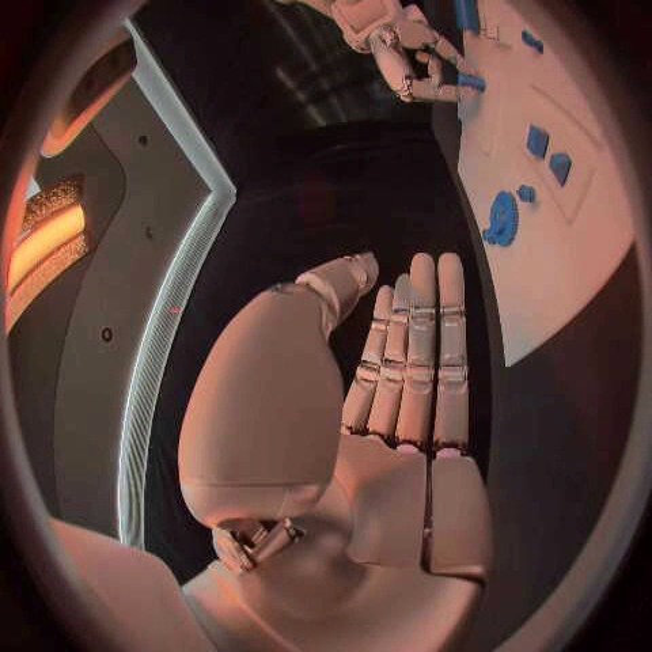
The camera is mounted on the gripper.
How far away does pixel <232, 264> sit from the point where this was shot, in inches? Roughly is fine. 48 inches.
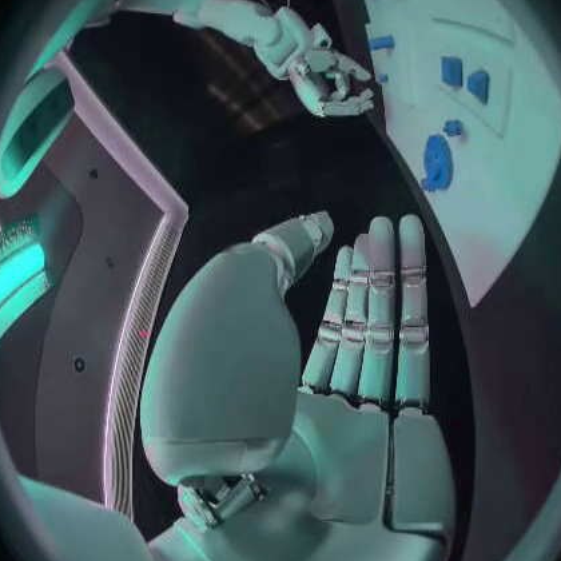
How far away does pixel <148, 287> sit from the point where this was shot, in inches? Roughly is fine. 56 inches.
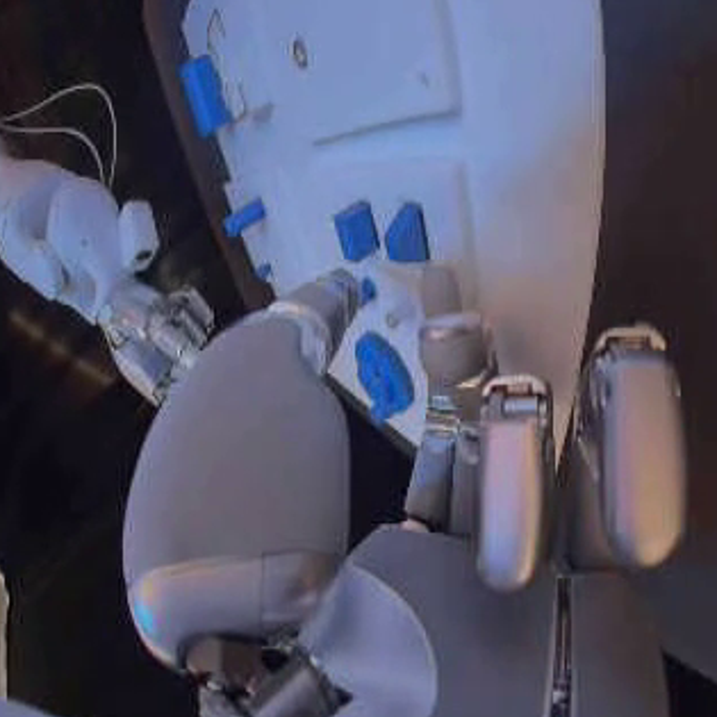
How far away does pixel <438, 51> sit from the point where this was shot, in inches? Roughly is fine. 3 inches.
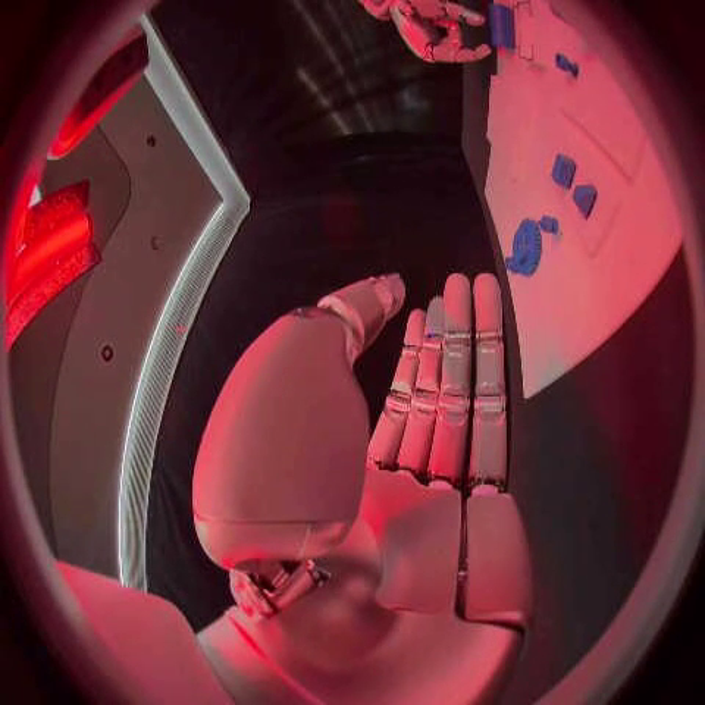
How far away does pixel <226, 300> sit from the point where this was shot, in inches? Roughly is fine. 47 inches.
